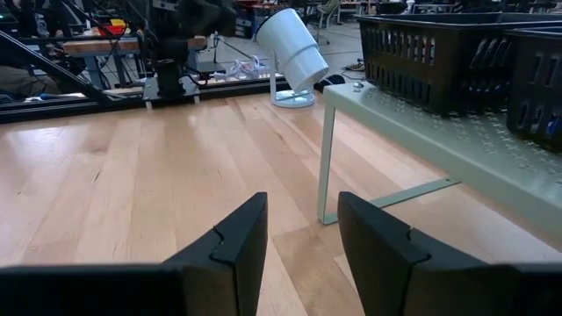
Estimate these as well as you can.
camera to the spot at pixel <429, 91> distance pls 176 millimeters
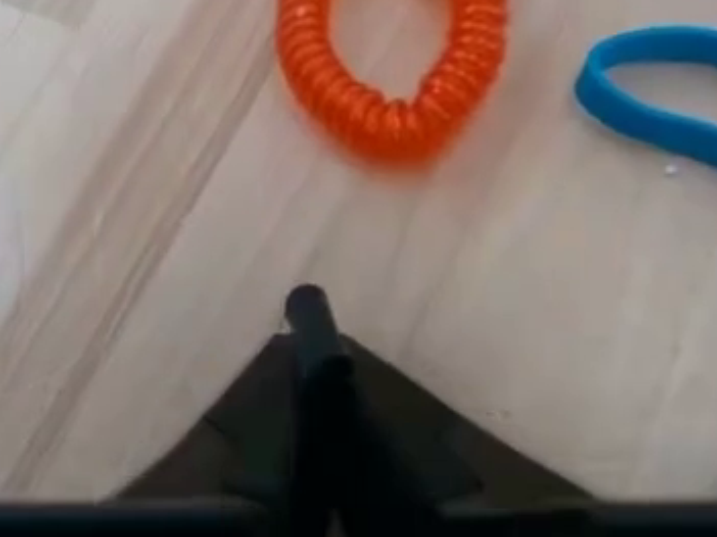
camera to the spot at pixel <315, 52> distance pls 118 millimeters
